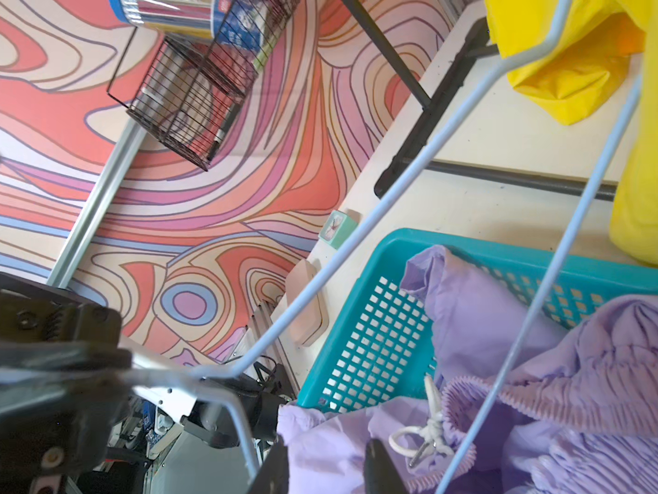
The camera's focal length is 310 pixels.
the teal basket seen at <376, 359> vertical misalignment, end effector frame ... 14 cm down
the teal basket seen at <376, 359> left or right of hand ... Right
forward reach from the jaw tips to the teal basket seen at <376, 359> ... 21 cm
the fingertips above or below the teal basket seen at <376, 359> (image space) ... Below
